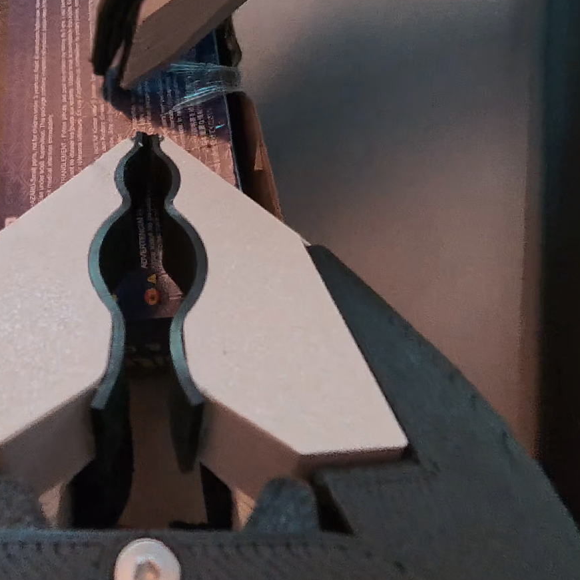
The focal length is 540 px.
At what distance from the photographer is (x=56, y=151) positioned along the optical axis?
5.45 inches

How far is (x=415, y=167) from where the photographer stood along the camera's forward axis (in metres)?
0.213

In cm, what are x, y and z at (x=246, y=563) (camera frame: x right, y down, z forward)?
(-0.5, 2.5, 5.5)

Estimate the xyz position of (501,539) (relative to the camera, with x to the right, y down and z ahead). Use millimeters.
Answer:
(20, 24, 68)

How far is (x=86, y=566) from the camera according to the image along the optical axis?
0.169ft

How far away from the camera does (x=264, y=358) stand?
0.079 metres

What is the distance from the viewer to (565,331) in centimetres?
18.8

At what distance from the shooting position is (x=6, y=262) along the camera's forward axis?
0.273 feet

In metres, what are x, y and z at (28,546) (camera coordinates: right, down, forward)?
(-0.025, 0.024, 0.051)

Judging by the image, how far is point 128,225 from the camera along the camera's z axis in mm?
101

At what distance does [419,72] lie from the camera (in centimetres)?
22.8

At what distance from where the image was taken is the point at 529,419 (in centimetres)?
18.9
